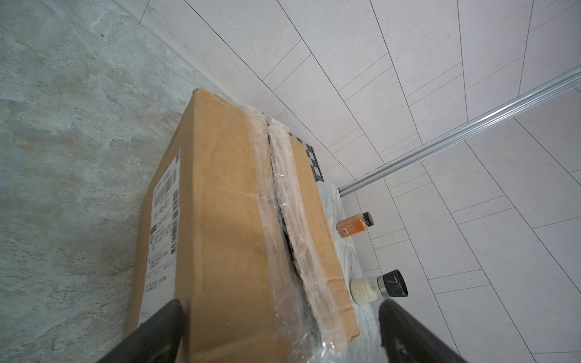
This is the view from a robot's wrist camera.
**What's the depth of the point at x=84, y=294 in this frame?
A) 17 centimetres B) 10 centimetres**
A)

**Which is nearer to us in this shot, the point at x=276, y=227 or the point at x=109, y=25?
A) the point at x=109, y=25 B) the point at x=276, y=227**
B)

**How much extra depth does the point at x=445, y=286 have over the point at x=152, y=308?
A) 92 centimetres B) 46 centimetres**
B)

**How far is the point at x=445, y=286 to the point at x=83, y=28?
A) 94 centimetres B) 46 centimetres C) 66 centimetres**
A)

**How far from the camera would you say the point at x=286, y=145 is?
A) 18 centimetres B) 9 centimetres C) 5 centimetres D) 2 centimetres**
A)

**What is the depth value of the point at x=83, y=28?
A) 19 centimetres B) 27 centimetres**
B)

